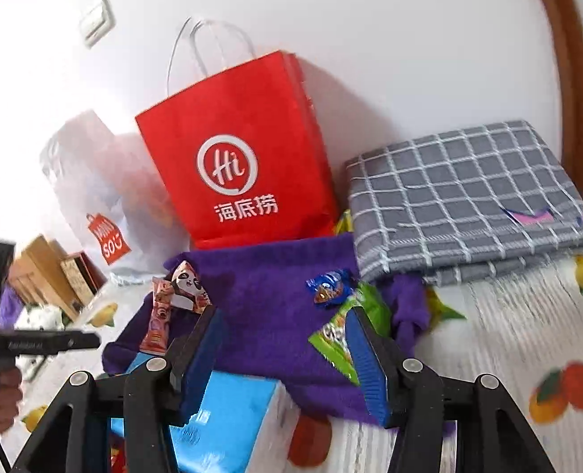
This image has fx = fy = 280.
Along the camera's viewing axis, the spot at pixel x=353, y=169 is 39.3 centimetres out.
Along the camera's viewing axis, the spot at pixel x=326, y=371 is 22.1 centimetres out.
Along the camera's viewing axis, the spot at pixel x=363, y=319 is 10.8 centimetres out.
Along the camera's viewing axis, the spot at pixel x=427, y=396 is 6.2 centimetres out.
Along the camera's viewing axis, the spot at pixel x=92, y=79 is 37.8 centimetres out.
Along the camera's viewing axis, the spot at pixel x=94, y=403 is 5.0 centimetres out.
